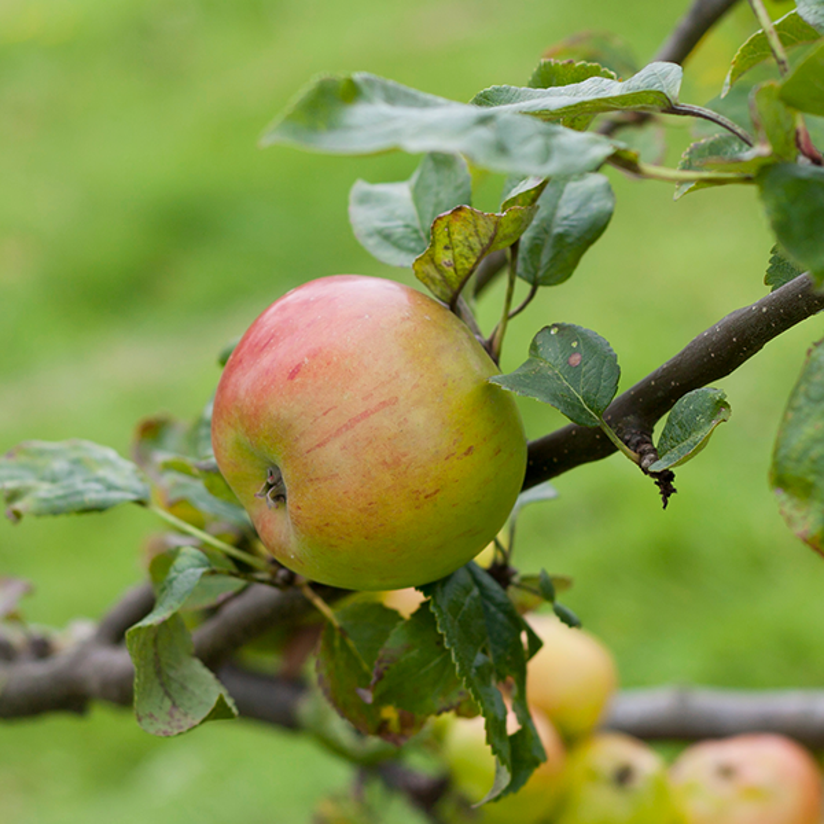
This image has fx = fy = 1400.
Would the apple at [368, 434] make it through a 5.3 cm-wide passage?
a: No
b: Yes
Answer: a: No
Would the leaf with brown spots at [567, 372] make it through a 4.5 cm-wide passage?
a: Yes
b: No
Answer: a: Yes
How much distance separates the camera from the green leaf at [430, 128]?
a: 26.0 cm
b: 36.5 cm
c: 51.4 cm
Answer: a: 26.0 cm
